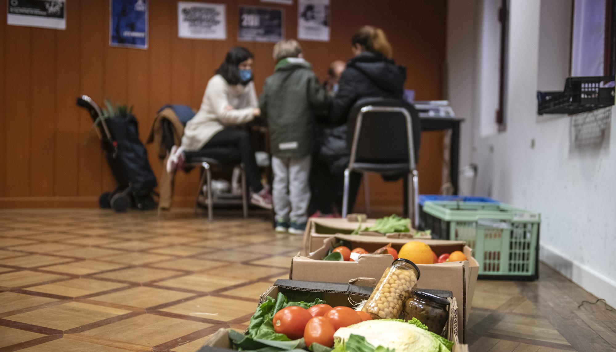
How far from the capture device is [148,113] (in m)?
4.91

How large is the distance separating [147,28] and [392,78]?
2.84 m

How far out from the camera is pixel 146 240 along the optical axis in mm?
2906

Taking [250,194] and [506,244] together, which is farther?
[250,194]

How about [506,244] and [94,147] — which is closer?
[506,244]

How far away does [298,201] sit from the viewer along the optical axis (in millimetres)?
3332

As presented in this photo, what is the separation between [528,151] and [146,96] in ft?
11.5

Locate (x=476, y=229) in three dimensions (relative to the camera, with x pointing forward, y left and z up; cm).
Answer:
(205, -67, -21)

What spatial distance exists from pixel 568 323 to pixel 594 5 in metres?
1.53

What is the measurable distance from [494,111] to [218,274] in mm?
2891

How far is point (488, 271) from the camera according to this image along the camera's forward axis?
6.80 feet

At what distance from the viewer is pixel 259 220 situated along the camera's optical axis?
4.07 m

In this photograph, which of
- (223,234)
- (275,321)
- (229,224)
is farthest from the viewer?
(229,224)

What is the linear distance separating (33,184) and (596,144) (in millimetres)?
4535

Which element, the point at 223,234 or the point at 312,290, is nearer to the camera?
the point at 312,290

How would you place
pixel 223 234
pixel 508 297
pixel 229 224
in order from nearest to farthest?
pixel 508 297, pixel 223 234, pixel 229 224

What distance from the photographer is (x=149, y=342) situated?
4.00ft

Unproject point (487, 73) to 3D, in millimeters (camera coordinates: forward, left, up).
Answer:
(4078, -1424, 816)

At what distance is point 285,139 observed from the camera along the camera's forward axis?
3.29m

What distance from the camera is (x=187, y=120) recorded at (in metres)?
4.18

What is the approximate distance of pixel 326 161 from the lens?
3273mm

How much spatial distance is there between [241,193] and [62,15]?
2.32 metres

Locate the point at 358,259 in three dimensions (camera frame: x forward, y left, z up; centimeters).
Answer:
(118, -12, -19)
